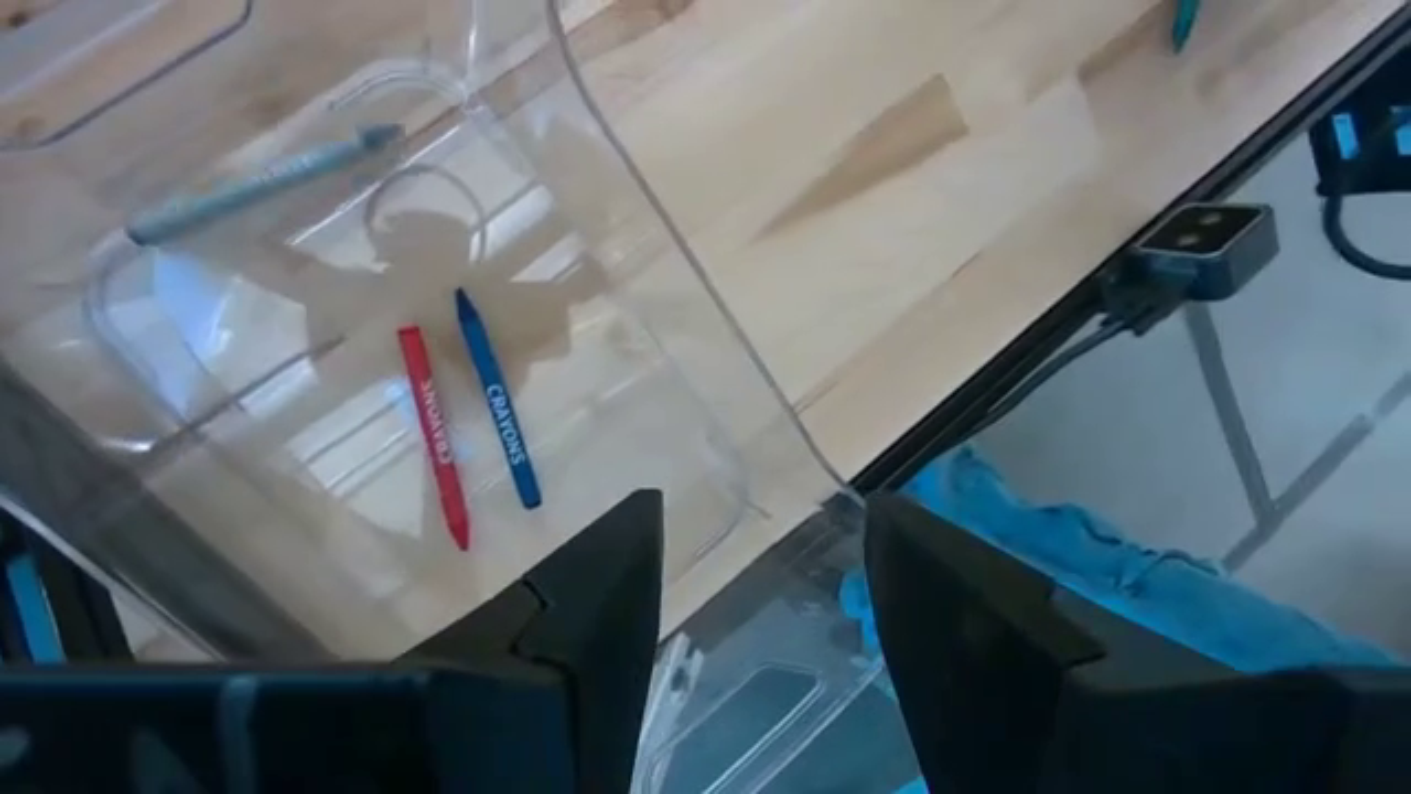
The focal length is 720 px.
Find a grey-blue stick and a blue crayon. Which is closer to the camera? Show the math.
Grey-blue stick: at (267, 181), depth: about 24.0 cm
Blue crayon: at (503, 424), depth: about 28.0 cm
Comparison: 24.0 < 28.0
Answer: grey-blue stick
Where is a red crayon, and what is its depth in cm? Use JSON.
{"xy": [433, 433], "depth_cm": 27.3}
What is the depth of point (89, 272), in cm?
22.8
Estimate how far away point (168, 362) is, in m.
0.240
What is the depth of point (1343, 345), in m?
1.931
